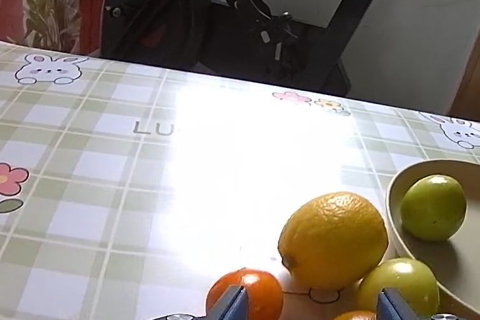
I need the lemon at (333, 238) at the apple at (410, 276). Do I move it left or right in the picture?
right

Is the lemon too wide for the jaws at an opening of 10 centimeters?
no

